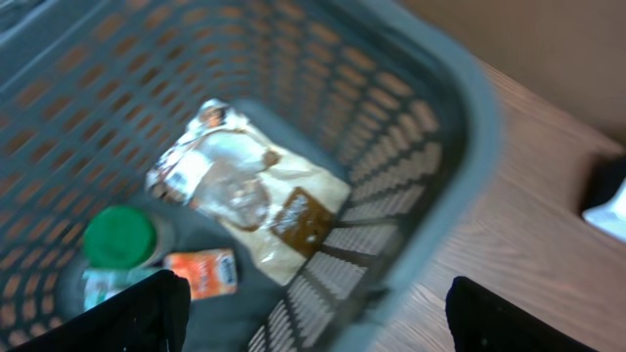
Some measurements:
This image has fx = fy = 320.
[request] Which sideways move, left or right, lines the gripper up with the pouch at x=248, y=191?
[reply] left
[request] The basket at x=460, y=116 is the destination. Which way should the green-capped bottle at x=120, y=238 be pushed: left or right?
[reply] right
[request] Please say which way the orange packet at x=201, y=272 must be moved horizontally for it to be centred in this photo.
[reply] right
[request] With the camera as the reference point, is the basket at x=460, y=116 farther or closer than the pouch at x=248, y=191?
[reply] closer
